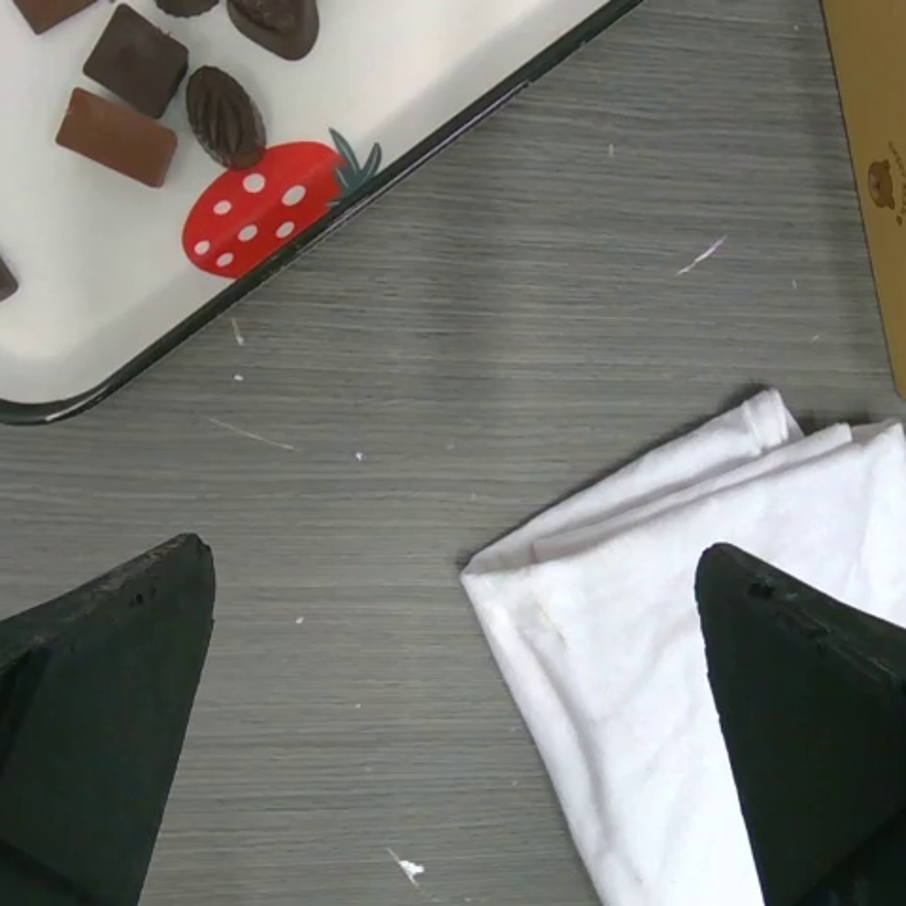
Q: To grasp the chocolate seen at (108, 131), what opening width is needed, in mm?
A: 21
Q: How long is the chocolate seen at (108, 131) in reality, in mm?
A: 37
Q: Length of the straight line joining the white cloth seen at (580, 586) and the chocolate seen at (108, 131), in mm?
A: 237
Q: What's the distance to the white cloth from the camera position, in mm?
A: 320
